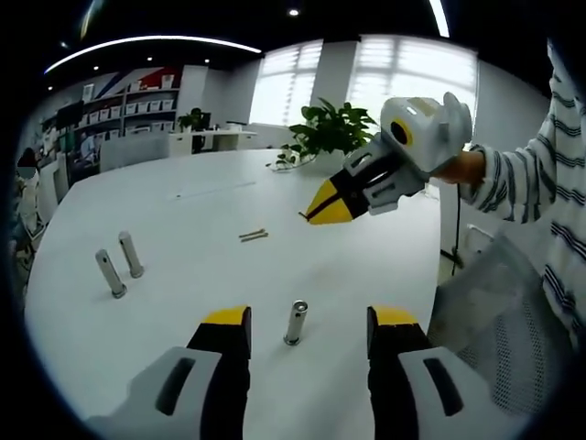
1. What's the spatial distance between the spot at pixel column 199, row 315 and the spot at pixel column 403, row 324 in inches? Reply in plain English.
I'd say 8 inches.
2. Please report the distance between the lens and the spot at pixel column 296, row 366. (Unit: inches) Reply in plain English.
Maybe 6 inches.
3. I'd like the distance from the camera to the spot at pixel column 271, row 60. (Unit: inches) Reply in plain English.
It's about 114 inches away.
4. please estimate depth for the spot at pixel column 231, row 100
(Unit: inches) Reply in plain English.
That's 151 inches.
